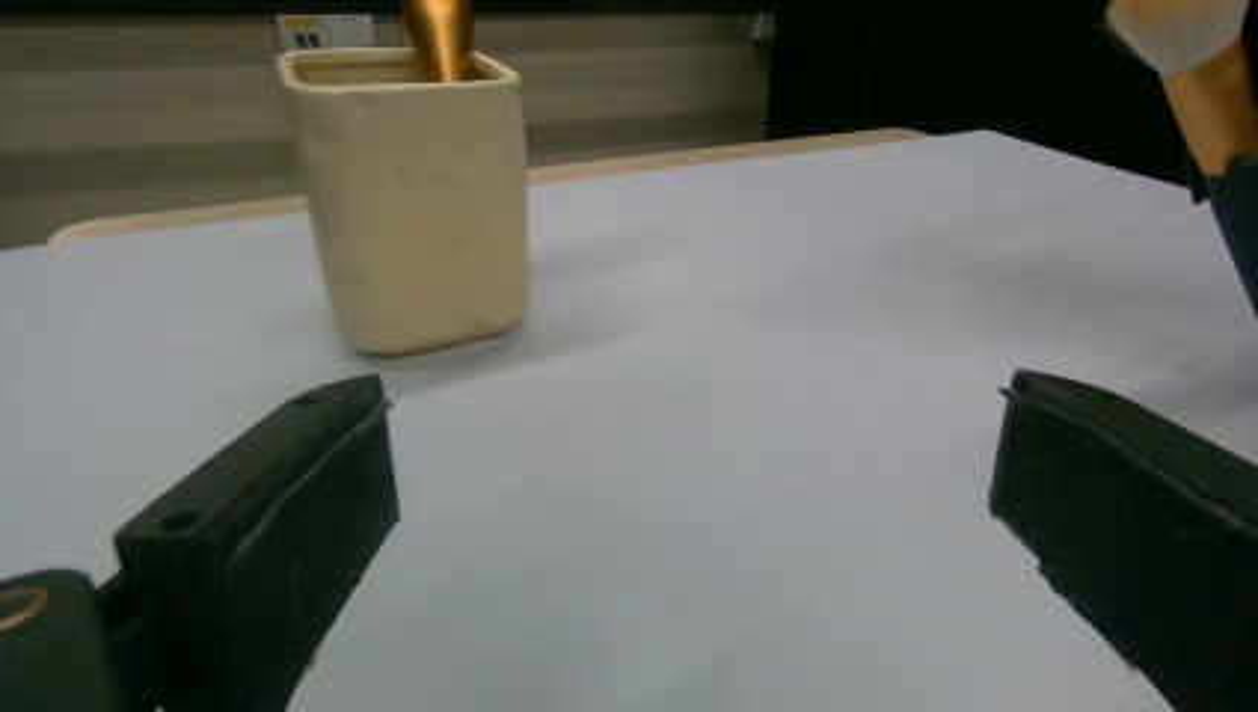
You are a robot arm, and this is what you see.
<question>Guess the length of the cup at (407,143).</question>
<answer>0.132 metres</answer>
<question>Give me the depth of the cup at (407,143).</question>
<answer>0.225 metres</answer>
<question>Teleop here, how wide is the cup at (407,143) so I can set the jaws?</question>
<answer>0.079 metres</answer>
